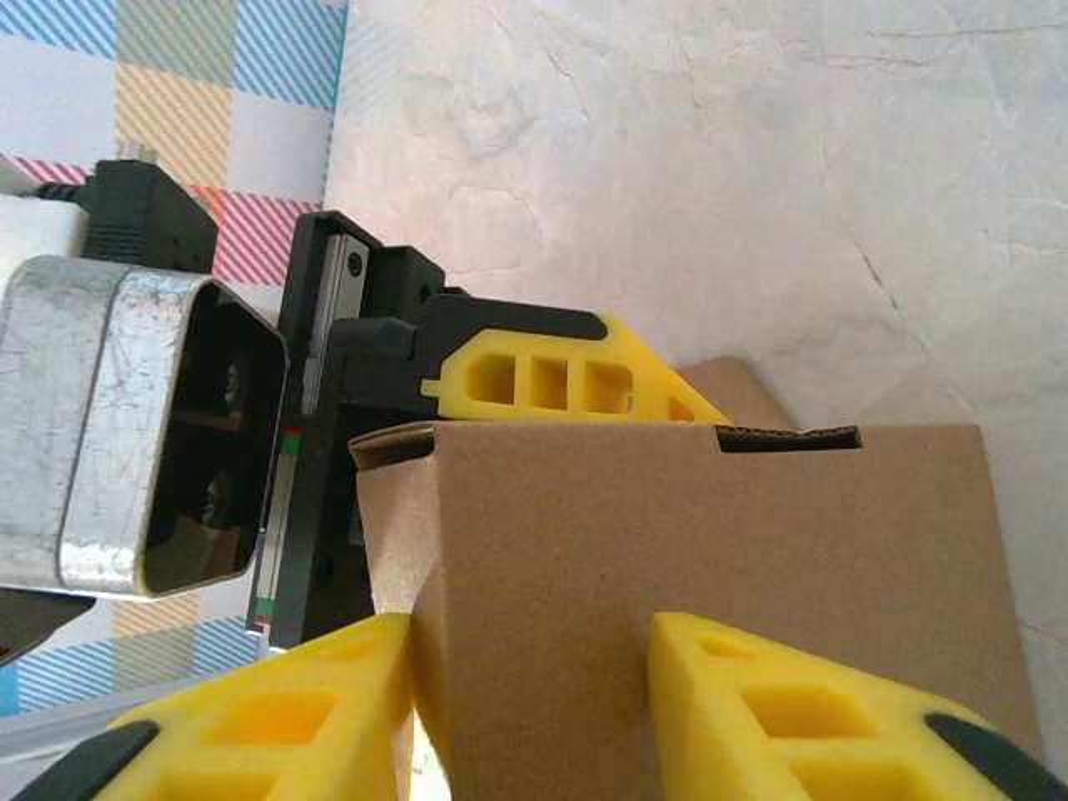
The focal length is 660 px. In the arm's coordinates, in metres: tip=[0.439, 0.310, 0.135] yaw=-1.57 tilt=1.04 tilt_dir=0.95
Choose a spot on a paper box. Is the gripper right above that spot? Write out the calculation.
Paper box: pixel (718, 553)
Spot straight below the gripper: (931, 555)
Error right in the picture ≈ 0.011 m (as if seen from straight overhead; perspective puts the point's pixel left of the landing spot)
Error up in the picture ≈ 0.012 m
Picture right, in the arm's axes = (cos(yaw), sin(yaw)) = (cos(-1.57), sin(-1.57)) = (0.001, -1.000)
Picture up, in the arm's axes = (-sin(yaw), cos(yaw)) = (1.000, 0.001)
Move = error right × picture right + error up × picture up = 0.011 × (0.001, -1.000) + 0.012 × (1.000, 0.001) = (0.012, -0.011) m
New position = tip + move = (0.439, 0.310) + (0.012, -0.011) = (0.451, 0.299) m
Length of the move = √(0.012² + (-0.011)²) = 0.016 m
Lined up (within 0.02 m)? 0.016 < 0.02, so yes
